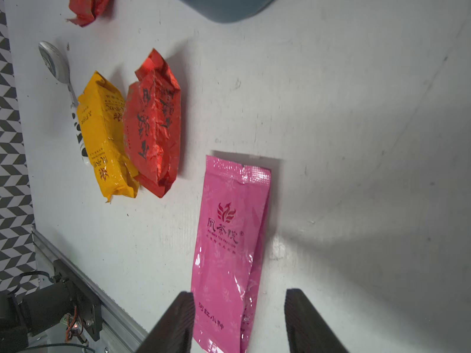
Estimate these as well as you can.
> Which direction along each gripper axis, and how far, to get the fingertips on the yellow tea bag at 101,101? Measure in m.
0.110 m left, 0.067 m up and 0.128 m forward
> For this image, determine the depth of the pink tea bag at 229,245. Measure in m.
~0.131 m
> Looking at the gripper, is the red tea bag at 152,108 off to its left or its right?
left
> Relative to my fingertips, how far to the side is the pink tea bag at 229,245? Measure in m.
0.003 m right
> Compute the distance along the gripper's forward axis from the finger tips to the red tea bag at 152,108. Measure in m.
~0.081 m
